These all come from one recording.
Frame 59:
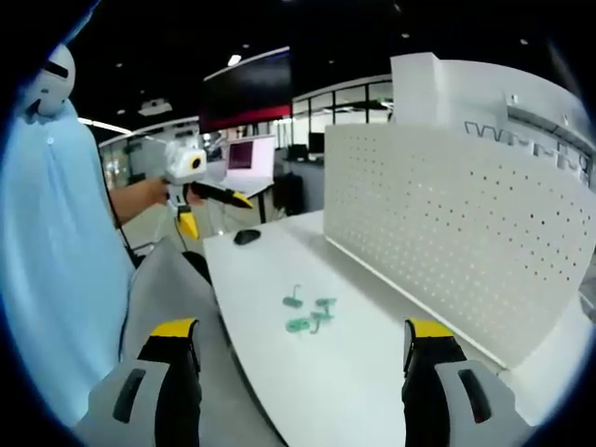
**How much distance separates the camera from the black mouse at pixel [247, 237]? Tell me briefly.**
Around 65.3 centimeters.

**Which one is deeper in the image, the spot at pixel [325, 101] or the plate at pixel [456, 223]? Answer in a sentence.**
That's the spot at pixel [325, 101].

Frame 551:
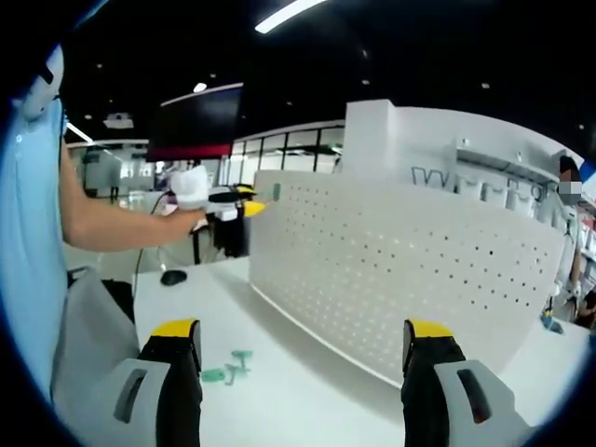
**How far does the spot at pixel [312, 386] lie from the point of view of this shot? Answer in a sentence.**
The camera is 28.2 centimeters from the spot at pixel [312, 386].

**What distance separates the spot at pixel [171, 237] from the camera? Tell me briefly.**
Close to 32.7 centimeters.

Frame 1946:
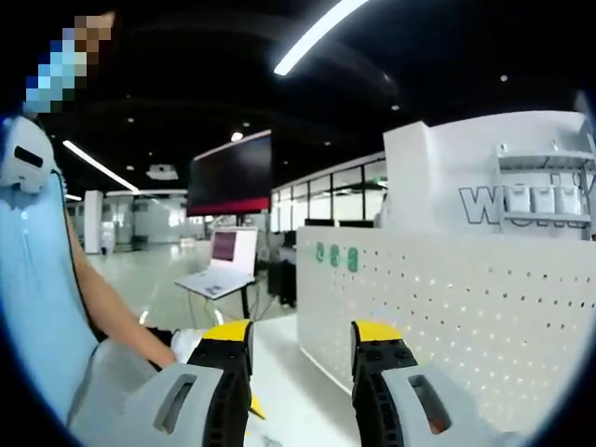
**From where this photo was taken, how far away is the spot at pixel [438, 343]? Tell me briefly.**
18.4 centimeters.

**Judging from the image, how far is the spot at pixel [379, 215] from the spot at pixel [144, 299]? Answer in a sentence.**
I get 385.3 centimeters.

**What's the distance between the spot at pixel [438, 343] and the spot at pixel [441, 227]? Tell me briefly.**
Just about 263.2 centimeters.

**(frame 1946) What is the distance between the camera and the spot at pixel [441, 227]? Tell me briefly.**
217.7 centimeters or so.

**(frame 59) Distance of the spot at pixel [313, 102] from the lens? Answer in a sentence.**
I'd say 447.7 centimeters.

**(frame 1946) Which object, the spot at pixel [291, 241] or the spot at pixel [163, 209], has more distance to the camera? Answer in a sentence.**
The spot at pixel [163, 209] is further.

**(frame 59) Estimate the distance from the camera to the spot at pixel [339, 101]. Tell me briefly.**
Close to 390.3 centimeters.

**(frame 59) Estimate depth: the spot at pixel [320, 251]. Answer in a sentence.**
That's 59.5 centimeters.

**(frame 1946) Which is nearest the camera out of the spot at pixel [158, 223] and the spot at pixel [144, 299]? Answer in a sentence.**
The spot at pixel [144, 299] is nearer.

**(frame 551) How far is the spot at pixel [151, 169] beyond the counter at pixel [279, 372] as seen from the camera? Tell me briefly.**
Just about 360.2 centimeters.

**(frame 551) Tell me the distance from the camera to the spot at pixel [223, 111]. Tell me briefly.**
Roughly 66.9 centimeters.

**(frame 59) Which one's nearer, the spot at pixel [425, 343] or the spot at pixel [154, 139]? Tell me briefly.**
The spot at pixel [425, 343], it seems.

